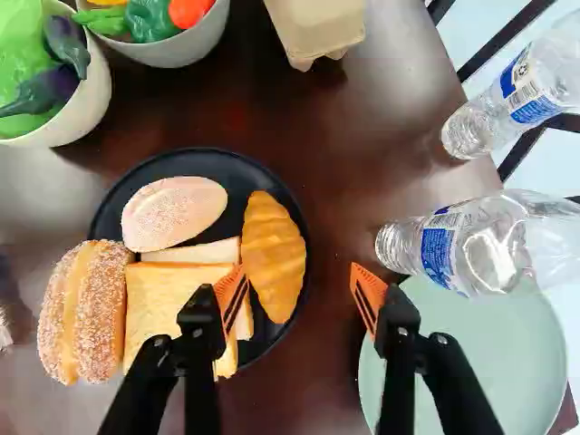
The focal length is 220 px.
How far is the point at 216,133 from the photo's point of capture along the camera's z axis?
0.873 ft

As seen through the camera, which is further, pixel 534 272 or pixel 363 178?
pixel 363 178

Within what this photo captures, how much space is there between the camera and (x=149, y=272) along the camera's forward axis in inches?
8.49

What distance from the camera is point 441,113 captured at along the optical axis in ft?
0.902

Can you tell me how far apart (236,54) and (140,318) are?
327mm

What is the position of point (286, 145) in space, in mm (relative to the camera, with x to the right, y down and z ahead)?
(-16, -101, 267)

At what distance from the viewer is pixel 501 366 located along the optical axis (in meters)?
0.248

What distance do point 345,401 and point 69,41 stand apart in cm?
46.8

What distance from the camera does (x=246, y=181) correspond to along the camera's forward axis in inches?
10.01

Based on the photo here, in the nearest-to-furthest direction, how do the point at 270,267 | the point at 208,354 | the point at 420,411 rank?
the point at 208,354 < the point at 270,267 < the point at 420,411

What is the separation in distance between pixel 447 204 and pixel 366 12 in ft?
0.906

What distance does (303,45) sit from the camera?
229mm

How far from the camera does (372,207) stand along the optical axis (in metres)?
0.265

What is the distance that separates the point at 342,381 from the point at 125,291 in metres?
0.254

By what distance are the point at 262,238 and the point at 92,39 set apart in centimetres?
27.0

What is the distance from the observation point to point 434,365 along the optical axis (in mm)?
106

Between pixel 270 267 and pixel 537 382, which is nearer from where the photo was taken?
pixel 270 267

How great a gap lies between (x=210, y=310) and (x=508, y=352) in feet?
1.123

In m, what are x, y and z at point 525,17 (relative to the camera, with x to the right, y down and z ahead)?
(0.383, -0.356, 0.334)

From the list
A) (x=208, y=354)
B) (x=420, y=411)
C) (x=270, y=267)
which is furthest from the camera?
(x=420, y=411)

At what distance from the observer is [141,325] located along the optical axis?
0.693 ft

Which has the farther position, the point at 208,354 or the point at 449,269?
the point at 449,269

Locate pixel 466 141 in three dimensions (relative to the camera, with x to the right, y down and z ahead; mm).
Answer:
(188, -97, 241)
